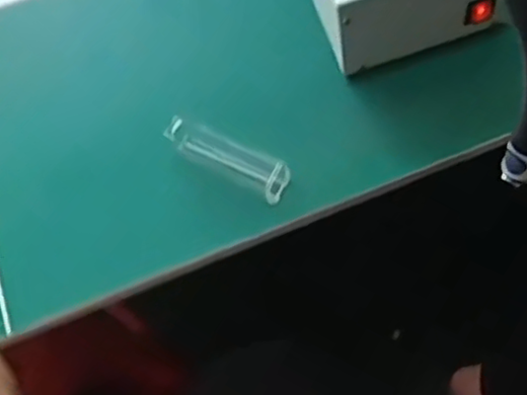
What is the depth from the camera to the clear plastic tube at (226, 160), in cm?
55.0
